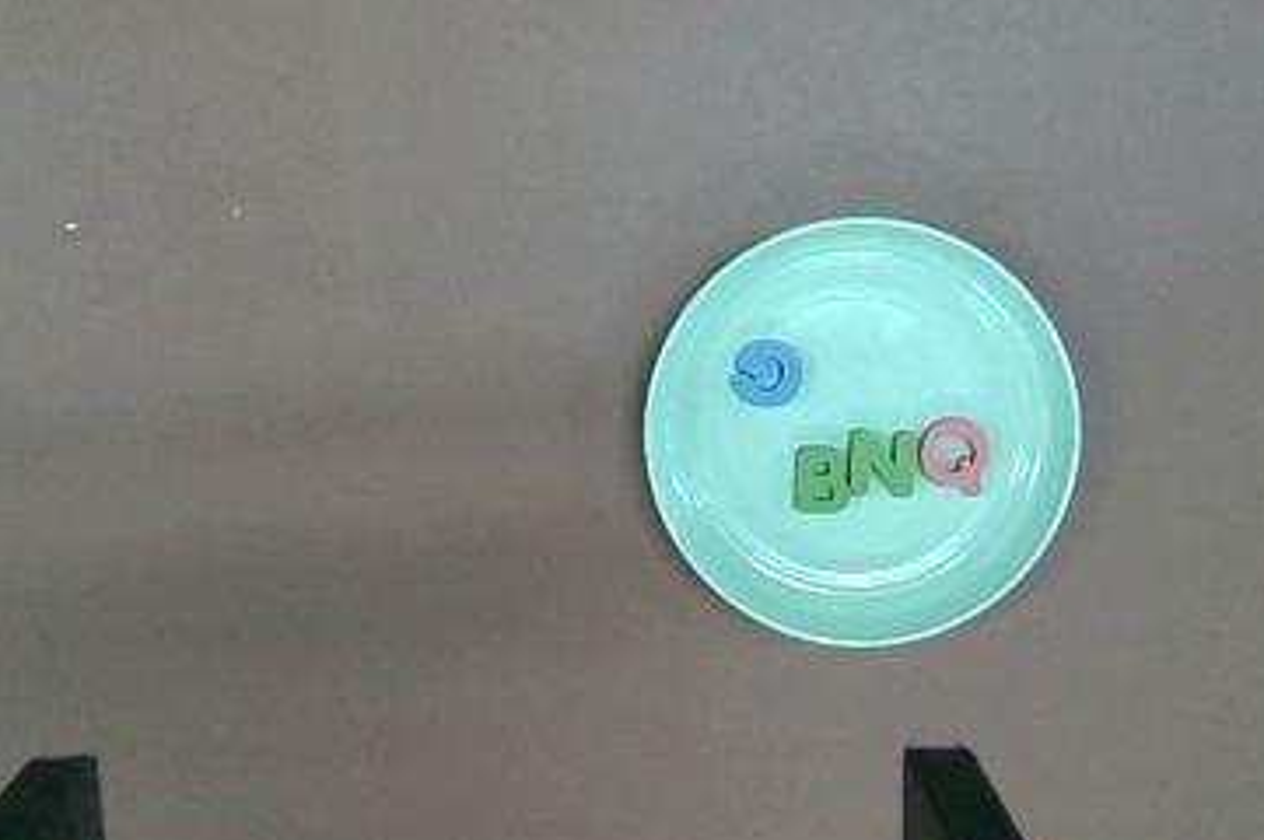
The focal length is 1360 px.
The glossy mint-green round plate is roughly 196 mm across.
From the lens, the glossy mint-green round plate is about 634 mm away.
